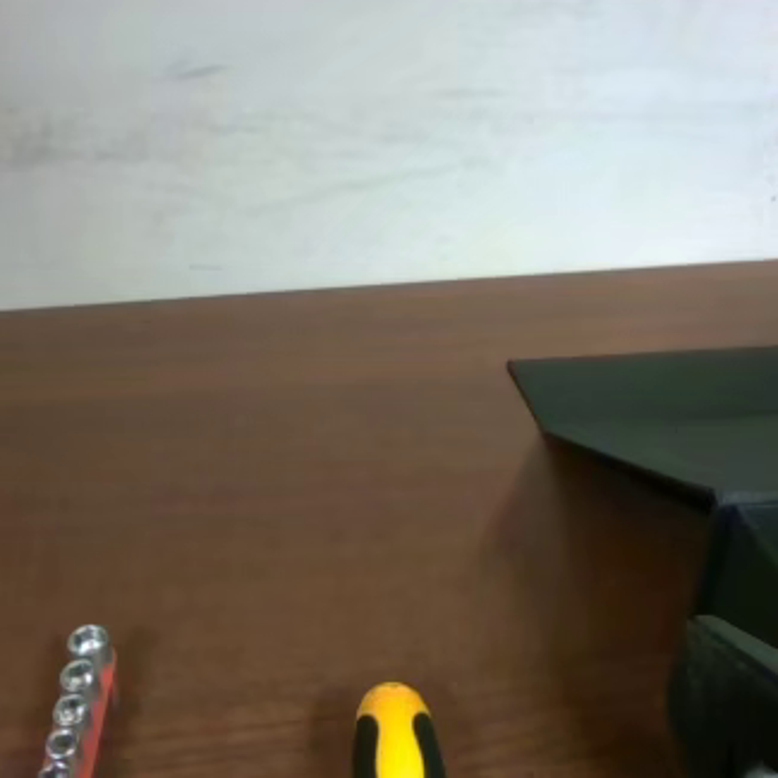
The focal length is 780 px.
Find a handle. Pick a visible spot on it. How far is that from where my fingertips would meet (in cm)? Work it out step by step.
Where the fingertips would meet: pixel (298, 663), depth ≈ 9.5 cm
Handle: pixel (396, 757), depth ≈ 23.4 cm
Ahead = object depth - fingertip depth = 23.4 - 9.5 = 13.9 cm
Right of the fingertips ≈ 2.8 cm
Down from the fingertips ≈ 7.8 cm
Straight-line distance = sqrt(ahead^2 + right^2 + down^2) = sqrt(13.9^2 + 2.8^2 + 7.8^2) = 16.2 cm
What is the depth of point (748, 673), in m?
0.079
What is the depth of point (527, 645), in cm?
30.8
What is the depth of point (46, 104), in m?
0.531
